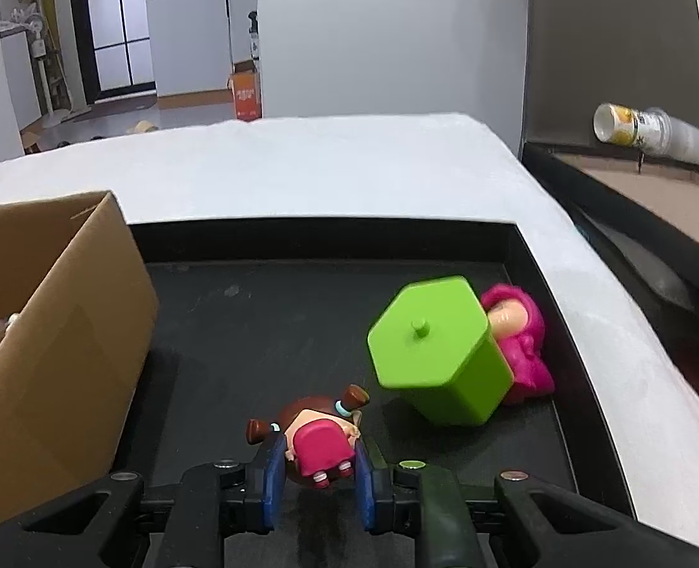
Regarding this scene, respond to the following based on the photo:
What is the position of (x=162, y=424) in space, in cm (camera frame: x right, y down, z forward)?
(-9.3, 6.8, 21.5)

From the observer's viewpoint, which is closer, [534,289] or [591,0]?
[534,289]

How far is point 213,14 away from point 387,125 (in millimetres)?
2231

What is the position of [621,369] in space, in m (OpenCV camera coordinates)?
(0.159, 0.046, 0.241)

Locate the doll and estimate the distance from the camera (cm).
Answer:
(318, 437), 12.8 cm

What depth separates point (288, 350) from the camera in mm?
258

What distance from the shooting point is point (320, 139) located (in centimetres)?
56.5

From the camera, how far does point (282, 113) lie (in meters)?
1.581

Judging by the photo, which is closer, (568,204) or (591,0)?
(568,204)

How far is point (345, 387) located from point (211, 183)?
1.016 ft

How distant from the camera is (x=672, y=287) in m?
0.355

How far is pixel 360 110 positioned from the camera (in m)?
1.565

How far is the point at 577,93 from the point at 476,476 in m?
0.691

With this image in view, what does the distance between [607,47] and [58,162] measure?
87.4 cm

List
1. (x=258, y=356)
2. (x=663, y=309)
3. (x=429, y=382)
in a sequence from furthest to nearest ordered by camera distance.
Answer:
(x=663, y=309) → (x=258, y=356) → (x=429, y=382)

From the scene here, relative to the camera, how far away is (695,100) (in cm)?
66.8

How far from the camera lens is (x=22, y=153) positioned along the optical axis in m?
1.631

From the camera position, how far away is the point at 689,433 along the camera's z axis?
200mm
